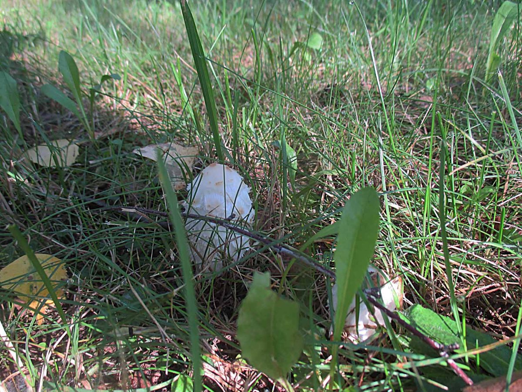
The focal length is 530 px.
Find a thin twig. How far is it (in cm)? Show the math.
Pixel: (219, 221)
Edges: (73, 192), (334, 274)
Size in the image = sqrt((334 - 73)^2 + (274 - 192)^2) = 274 px
True size: about 18.4 cm
Depth = focal length * true size / size in the image = 530 * 18.4 / 274 = 35.6 cm
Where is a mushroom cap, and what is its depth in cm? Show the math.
Pixel: (365, 314)
Edges: (348, 339), (398, 276)
Size in the image = sqrt((398 - 348)^2 + (339 - 276)^2) = 80 px
True size: about 5.0 cm
Depth = focal length * true size / size in the image = 530 * 5.0 / 80 = 33.1 cm
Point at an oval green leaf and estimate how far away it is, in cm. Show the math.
Pixel: (354, 249)
Edges: (336, 339), (367, 187)
Size in the image = sqrt((367 - 336)^2 + (339 - 187)^2) = 155 px
True size: about 8.0 cm
Depth = focal length * true size / size in the image = 530 * 8.0 / 155 = 27.4 cm
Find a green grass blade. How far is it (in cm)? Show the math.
Pixel: (443, 227)
Edges: (438, 113), (460, 335)
Size in the image = sqrt((460 - 438)^2 + (335 - 113)^2) = 223 px
True size: about 12.4 cm
Depth = focal length * true size / size in the image = 530 * 12.4 / 223 = 29.5 cm
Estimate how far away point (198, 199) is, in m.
0.399
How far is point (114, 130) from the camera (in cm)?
57.7
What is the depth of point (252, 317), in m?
0.271
